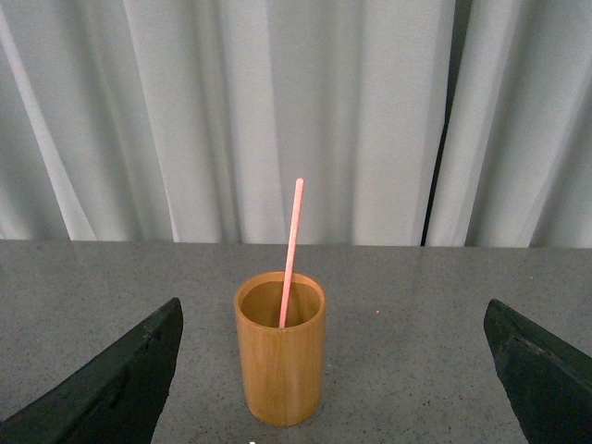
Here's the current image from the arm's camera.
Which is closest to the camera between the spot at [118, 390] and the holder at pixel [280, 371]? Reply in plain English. Of the spot at [118, 390] and the holder at pixel [280, 371], the one in front from the camera's view is the spot at [118, 390].
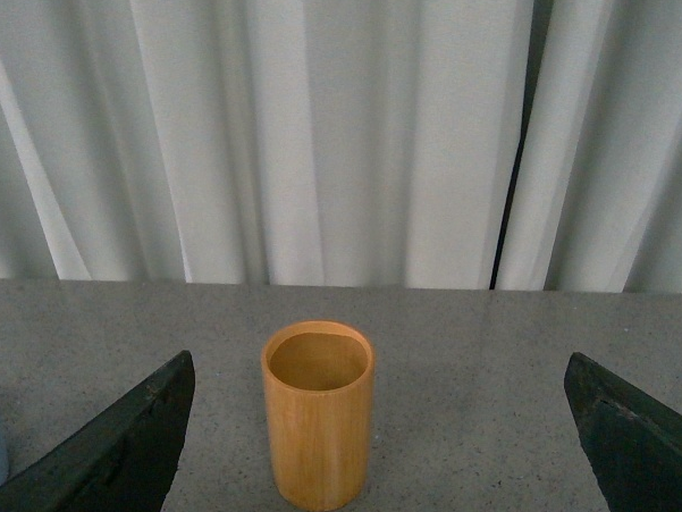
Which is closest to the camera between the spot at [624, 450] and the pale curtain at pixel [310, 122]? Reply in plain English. Of the spot at [624, 450] and the pale curtain at pixel [310, 122], the one in front from the camera's view is the spot at [624, 450].
